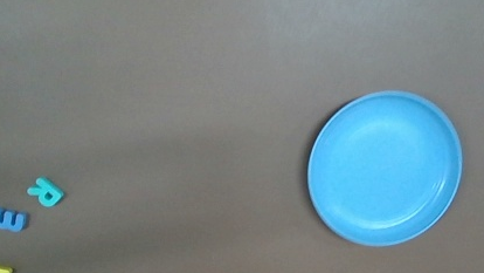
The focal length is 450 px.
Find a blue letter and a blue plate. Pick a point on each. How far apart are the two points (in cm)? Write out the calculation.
Blue letter: at (11, 220), depth ≈ 54.5 cm
Blue plate: at (385, 164), depth ≈ 58.2 cm
Offset in the image plane ≈ 46.5 cm
Depth offset = 58.2 − 54.5 = 3.7 cm
Total distance = √(offset in the image plane² + depth offset²) = √(46.5² + 3.7²) = 46.6 cm
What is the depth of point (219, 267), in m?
0.599
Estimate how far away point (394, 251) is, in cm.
61.9
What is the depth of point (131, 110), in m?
0.534
